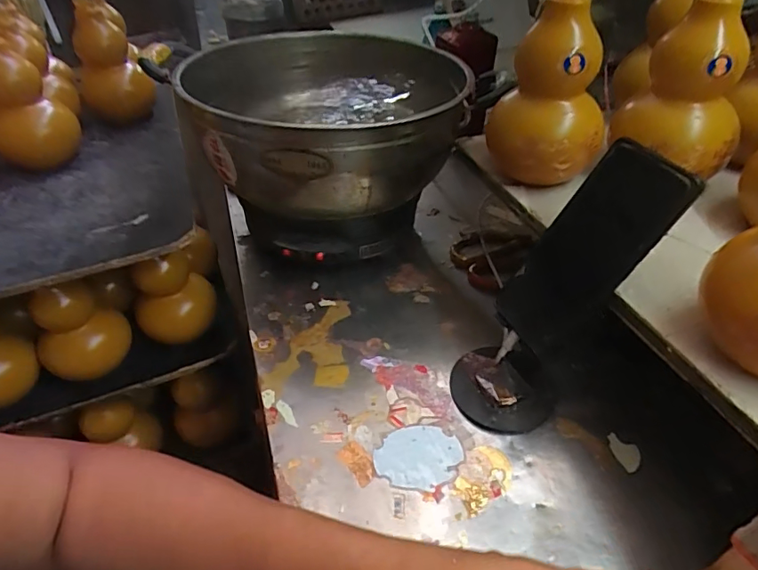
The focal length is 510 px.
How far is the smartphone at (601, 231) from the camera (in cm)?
39.2
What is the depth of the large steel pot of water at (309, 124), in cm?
58.3
